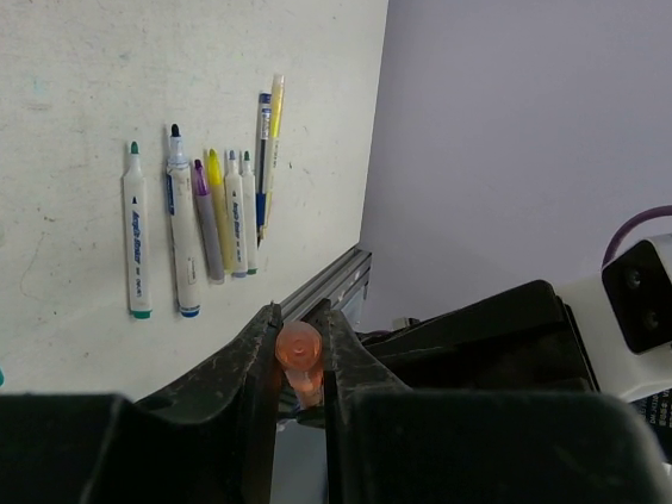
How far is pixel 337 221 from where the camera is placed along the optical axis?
2.123 ft

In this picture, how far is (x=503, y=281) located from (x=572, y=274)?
3.91 inches

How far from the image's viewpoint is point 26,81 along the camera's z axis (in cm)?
20.4

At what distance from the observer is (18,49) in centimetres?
19.8

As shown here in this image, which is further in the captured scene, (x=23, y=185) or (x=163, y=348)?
(x=163, y=348)

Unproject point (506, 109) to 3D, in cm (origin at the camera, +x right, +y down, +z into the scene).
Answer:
(24.5, -20.4, 68.1)

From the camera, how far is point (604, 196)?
2.197ft

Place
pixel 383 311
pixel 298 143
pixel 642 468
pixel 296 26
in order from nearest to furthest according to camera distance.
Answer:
pixel 642 468 → pixel 296 26 → pixel 298 143 → pixel 383 311

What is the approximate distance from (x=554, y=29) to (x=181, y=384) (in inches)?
28.03

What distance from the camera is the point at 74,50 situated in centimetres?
22.3

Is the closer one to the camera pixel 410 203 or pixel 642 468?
pixel 642 468

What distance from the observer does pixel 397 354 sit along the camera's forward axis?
0.205 metres

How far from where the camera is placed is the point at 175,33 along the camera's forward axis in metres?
0.285

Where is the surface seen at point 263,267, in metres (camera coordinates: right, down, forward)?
(-0.072, 0.016, 0.466)

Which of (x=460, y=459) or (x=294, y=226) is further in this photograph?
(x=294, y=226)

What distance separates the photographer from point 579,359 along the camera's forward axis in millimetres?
192

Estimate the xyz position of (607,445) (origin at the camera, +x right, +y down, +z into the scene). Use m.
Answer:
(0.019, 0.013, 0.032)

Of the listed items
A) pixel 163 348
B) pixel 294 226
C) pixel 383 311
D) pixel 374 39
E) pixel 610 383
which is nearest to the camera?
pixel 610 383

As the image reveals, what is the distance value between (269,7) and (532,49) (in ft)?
1.403

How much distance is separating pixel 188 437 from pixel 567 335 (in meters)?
0.187

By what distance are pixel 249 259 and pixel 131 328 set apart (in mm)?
134

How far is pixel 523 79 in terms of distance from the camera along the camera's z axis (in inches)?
26.12

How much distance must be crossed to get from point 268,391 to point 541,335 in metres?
0.137
